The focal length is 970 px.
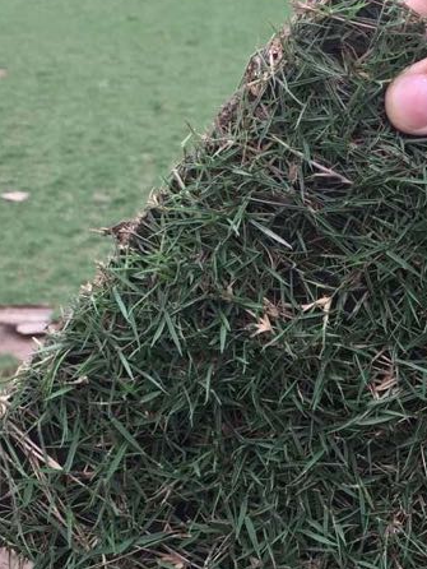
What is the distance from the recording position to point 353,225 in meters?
1.36

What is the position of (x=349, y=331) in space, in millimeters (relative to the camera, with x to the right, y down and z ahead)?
(191, 65, 1356)

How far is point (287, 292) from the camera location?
137 centimetres

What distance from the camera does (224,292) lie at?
4.46 ft

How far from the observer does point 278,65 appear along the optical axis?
141 centimetres

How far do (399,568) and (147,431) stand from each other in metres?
0.42

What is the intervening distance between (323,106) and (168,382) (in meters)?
0.44

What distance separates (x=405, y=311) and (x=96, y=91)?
11578 millimetres

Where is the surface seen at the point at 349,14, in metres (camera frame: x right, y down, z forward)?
(0.19, -0.37, 1.40)

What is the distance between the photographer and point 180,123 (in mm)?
10984

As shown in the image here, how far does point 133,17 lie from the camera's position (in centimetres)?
1767

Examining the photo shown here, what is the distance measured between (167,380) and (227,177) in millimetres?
295

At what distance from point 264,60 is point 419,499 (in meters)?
0.67

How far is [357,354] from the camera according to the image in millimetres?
1359

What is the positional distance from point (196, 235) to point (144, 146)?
899 centimetres

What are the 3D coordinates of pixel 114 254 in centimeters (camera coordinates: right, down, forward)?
(-14, -4, 146)

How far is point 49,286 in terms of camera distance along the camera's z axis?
7.01 meters

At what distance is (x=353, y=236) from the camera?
135 centimetres
